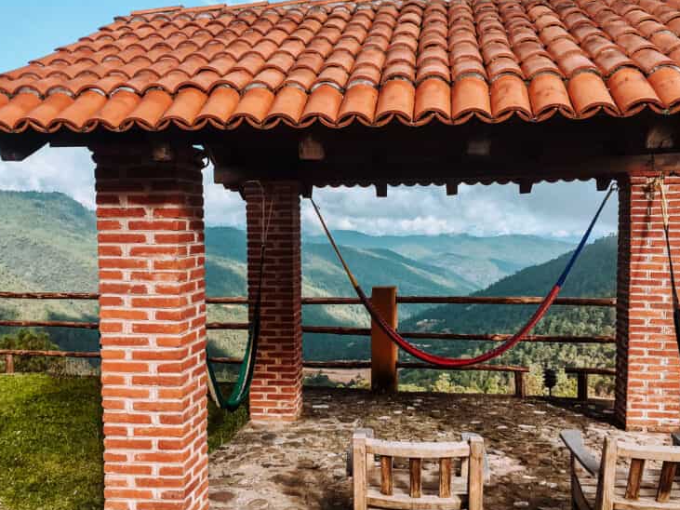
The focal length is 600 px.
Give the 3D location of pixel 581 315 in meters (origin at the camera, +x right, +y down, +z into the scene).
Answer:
(13.13, 3.28, 33.13)

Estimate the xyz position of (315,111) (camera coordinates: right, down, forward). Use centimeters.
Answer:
(-11, -65, 272)

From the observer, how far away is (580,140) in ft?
11.8

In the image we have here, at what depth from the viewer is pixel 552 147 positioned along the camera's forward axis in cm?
391

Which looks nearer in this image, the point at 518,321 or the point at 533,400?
the point at 533,400

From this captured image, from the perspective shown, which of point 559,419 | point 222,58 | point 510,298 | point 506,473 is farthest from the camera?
point 510,298

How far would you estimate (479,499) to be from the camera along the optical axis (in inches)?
116

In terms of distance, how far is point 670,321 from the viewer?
17.9 ft

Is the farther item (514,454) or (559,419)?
(559,419)

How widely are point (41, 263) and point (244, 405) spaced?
6528 cm

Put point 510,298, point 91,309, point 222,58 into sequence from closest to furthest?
point 222,58, point 510,298, point 91,309

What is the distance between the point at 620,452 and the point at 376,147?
81.5 inches

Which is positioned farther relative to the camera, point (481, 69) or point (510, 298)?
point (510, 298)

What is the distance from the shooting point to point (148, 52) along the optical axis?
3.67 metres

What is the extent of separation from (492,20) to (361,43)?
1049 millimetres

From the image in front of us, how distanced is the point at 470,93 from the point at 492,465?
3.06 m

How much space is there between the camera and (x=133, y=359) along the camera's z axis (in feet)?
10.2

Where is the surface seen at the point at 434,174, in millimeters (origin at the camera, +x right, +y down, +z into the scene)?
(859, -729, 5528)

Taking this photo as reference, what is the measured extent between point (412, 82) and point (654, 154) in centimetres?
209

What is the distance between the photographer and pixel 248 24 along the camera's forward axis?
173 inches

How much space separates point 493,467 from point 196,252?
9.41 ft

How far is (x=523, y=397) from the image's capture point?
6.83 metres

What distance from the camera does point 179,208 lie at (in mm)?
3108
